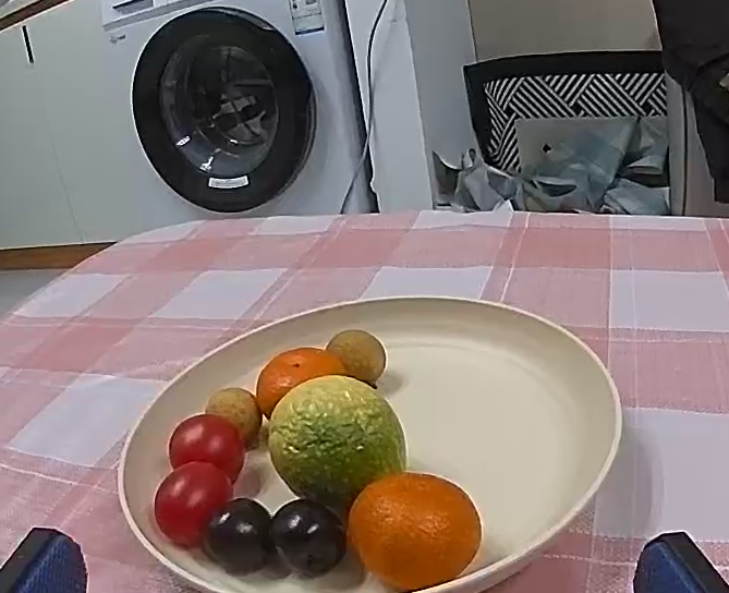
> Would you say point [80, 38] sits under 100 centimetres away from the camera? Reply YES or NO.
NO
> Please compare point [280, 413] and point [393, 567] and say which is nearer to the camera.
Point [393, 567] is closest.
> From the camera, how far is point [351, 253]?
It's 51.2 centimetres away.
> Along the viewing direction, how far away is point [271, 376]?
It's roughly 29.8 centimetres from the lens.
